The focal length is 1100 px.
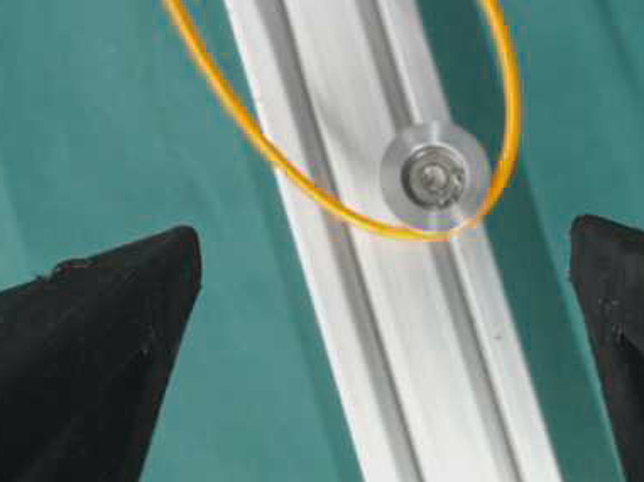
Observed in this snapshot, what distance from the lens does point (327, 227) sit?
13.68 inches

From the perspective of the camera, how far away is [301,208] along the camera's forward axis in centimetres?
34.8

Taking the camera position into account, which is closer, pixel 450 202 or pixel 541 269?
pixel 450 202

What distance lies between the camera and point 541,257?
0.372m

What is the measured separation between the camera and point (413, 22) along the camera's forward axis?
350 mm

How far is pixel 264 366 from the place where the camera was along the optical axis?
1.230ft

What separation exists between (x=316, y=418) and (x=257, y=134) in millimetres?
108

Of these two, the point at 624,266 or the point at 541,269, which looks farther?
the point at 541,269

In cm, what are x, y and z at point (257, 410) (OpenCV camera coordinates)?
(-2.2, 5.7, 37.5)

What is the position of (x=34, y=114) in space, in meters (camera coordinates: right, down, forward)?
(-0.098, -0.044, 0.382)

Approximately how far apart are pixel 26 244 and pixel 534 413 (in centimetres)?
17.9

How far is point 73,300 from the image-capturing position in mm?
111

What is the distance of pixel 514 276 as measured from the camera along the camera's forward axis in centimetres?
37.1

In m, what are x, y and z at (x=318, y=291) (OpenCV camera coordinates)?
(-0.001, 0.016, 0.347)

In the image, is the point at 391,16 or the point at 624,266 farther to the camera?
the point at 391,16

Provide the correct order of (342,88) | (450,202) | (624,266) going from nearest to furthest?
1. (624,266)
2. (450,202)
3. (342,88)

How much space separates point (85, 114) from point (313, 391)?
0.123 metres

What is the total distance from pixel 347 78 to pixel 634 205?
0.359 ft

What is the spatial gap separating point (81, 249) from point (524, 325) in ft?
0.501

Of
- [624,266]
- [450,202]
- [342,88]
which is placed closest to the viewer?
[624,266]

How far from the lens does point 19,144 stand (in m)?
0.382

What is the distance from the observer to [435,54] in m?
0.374

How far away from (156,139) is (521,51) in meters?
0.129
